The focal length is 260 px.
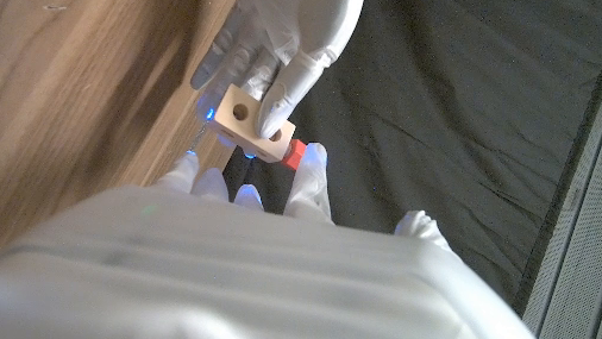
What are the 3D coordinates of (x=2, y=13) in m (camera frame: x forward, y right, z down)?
(0.113, -0.143, -0.069)

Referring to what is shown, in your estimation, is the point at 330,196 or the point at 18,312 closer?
the point at 18,312

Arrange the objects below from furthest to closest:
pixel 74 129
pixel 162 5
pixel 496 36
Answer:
pixel 496 36, pixel 162 5, pixel 74 129

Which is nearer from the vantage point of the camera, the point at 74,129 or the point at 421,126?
the point at 74,129

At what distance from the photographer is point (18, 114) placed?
14.0 centimetres

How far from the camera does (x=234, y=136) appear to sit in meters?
0.211

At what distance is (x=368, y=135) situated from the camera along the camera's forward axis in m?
0.725

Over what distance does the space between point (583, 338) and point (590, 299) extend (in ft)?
0.495

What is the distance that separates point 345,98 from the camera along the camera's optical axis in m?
0.728

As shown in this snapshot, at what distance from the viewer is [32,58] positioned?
0.441 feet

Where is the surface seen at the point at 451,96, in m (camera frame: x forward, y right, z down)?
(0.762, 0.409, -0.186)

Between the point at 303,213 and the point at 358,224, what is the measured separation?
0.609 meters

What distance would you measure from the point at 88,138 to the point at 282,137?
0.157 meters

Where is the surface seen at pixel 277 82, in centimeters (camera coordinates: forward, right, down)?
(20.4, -1.9, -6.3)

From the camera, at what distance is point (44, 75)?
0.474 feet

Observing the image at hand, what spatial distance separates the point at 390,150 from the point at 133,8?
2.152ft

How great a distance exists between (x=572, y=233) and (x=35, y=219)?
186.2 cm

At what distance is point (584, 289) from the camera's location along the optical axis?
4.086ft

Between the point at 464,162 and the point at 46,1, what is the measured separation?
0.844 m

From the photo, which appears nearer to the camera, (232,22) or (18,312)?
(18,312)

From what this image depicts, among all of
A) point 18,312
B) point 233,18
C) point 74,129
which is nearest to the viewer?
point 18,312

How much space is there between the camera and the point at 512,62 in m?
0.791

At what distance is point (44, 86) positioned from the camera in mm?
147
